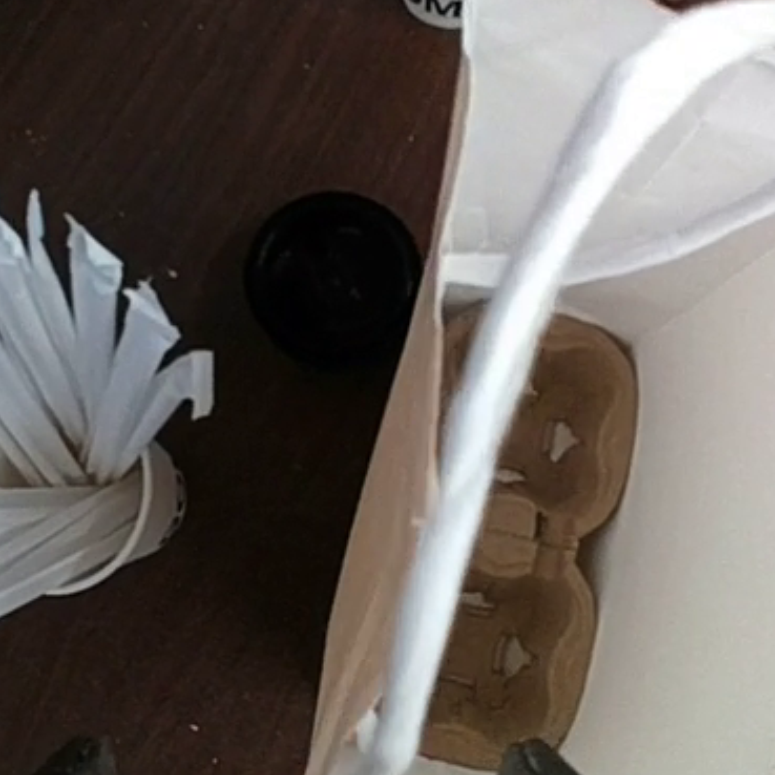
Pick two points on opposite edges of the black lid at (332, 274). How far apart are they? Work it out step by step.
Physical span ≈ 9.2 cm
Endpoints: (304, 361), (359, 195)
Apparent span = √((359 − 304)² + (361 − 195)²) = 175 px
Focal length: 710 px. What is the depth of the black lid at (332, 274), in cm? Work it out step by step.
Distance from the camera = focal length × physical span / apparent span = 710 × 9.2 / 175 = 37.3 cm
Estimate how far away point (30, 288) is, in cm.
17.4
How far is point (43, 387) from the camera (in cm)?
24.9
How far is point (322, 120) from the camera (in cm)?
40.2
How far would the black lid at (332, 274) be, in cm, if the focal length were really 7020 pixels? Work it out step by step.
Distance from the camera = focal length × physical span / apparent span = 7020 × 9.2 / 175 = 369.1 cm
